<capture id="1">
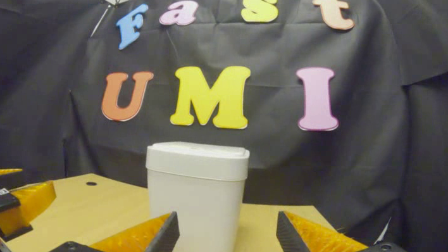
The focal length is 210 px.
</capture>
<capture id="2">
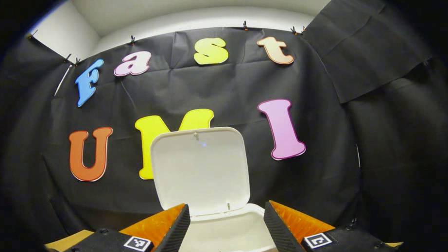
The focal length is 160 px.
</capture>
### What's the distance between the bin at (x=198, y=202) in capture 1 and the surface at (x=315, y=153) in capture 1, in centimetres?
58.4

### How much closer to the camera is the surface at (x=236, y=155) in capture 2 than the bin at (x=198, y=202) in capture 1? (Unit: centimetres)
5.5

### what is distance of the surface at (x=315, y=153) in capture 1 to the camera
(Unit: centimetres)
75.1

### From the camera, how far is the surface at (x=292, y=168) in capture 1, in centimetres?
77.2

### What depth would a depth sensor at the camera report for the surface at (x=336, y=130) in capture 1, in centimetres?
73.0

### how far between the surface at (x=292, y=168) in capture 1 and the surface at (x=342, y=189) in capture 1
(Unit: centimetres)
25.3

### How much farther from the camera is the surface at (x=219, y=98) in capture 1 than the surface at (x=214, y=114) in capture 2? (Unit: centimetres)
19.7

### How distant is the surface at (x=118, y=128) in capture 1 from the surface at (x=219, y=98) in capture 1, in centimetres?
54.7

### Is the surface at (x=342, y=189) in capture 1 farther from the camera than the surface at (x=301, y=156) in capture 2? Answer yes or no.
Yes.

